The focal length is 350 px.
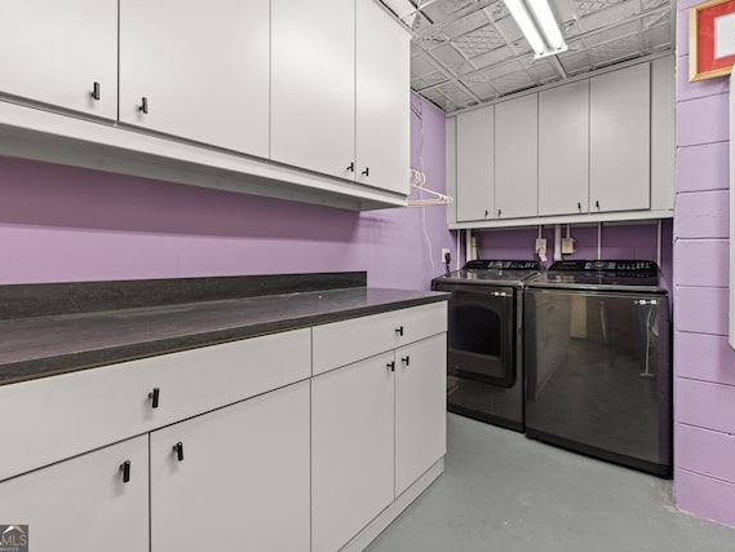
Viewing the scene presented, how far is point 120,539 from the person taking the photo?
747 mm

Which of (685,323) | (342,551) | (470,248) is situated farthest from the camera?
(470,248)

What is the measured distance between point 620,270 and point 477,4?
198 centimetres

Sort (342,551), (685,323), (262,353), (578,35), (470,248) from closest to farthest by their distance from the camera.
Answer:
1. (262,353)
2. (342,551)
3. (685,323)
4. (578,35)
5. (470,248)

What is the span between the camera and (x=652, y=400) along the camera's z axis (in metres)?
1.89

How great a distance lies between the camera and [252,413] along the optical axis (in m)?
0.98

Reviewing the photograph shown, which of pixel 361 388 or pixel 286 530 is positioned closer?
pixel 286 530

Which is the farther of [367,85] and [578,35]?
[578,35]

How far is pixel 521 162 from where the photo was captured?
2761mm

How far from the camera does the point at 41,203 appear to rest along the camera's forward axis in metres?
1.08

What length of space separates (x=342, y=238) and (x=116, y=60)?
4.38 feet

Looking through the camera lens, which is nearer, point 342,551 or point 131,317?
point 131,317

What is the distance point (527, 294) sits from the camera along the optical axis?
229 cm

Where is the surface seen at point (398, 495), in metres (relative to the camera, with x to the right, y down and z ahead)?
(0.13, 0.96, 1.54)

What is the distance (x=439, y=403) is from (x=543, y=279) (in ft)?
3.79

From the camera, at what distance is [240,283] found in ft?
5.17

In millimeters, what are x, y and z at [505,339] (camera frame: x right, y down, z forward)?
(915, 420, 2349)

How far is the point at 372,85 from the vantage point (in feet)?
5.81

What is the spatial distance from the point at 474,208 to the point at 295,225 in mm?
1744

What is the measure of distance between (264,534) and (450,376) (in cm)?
188

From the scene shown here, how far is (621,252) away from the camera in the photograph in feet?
8.64

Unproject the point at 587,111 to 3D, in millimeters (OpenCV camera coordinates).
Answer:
(1540, -1154, 2497)

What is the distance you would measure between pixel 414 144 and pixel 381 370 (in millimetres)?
1918
